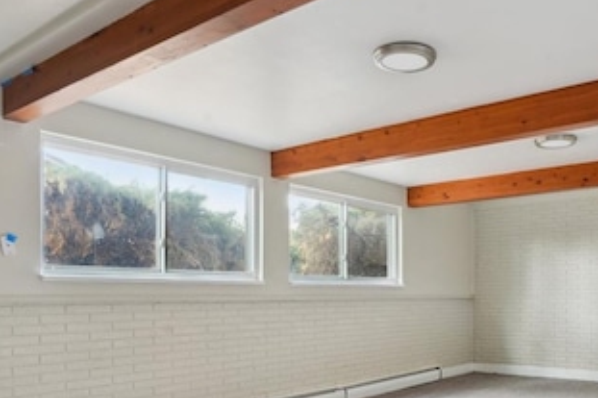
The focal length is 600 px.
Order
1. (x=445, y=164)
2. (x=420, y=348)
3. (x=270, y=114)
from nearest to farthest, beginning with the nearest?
(x=270, y=114) < (x=445, y=164) < (x=420, y=348)

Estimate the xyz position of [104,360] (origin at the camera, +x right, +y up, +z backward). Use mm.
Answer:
(-1356, -1161, -4369)

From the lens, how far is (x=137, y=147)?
4798 millimetres

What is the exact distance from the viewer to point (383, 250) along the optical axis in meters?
7.41

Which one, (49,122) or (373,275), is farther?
(373,275)

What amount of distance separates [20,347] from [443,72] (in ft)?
10.4

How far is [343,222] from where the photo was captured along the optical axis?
6.79 meters

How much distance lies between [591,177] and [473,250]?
293cm

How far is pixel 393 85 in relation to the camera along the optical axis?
394 centimetres

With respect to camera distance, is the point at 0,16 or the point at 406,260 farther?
the point at 406,260

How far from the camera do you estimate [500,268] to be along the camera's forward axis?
8214 mm

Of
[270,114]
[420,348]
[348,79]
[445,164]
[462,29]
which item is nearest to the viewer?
[462,29]

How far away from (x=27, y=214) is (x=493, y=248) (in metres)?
6.19

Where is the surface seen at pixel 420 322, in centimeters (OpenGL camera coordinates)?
(156, -158, -744)

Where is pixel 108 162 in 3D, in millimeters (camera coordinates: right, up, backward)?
(-1384, 246, -4761)

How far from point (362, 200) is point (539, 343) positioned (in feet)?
10.7

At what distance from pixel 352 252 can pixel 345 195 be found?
0.70 metres

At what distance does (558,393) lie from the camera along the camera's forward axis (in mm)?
6224

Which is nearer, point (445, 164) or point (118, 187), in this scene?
point (118, 187)

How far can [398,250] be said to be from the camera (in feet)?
24.4

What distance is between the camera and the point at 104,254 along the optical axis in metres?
4.59

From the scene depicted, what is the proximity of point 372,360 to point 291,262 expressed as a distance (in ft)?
5.32

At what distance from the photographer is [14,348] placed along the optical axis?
3.96 m
